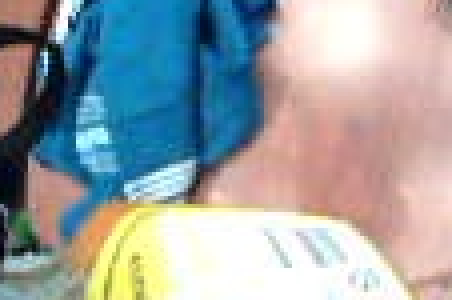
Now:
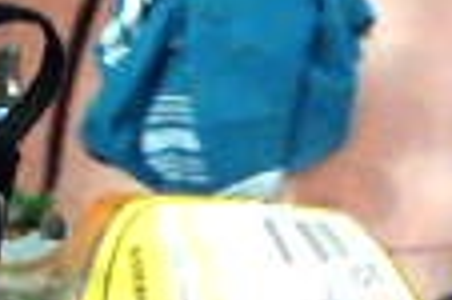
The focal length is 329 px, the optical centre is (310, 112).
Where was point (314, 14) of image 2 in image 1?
[199, 1]
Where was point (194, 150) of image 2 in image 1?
[107, 144]
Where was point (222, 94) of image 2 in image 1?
[126, 89]
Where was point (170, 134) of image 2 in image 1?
[93, 132]
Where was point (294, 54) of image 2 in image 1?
[185, 43]
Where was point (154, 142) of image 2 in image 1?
[82, 141]
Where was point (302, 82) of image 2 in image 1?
[196, 70]
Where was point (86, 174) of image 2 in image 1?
[37, 176]
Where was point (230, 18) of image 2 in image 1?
[132, 17]
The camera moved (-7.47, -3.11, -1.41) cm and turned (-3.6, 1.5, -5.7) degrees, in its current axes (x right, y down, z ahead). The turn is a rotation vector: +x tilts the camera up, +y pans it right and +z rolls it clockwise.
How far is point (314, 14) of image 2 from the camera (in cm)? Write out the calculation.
Match in image 1: (199, 1)
Lens distortion: too large to triangulate
Estimated depth ≈ 22.4 cm
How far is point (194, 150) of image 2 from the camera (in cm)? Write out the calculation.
Match in image 1: (107, 144)
Lens distortion: too large to triangulate
Estimated depth ≈ 24.1 cm
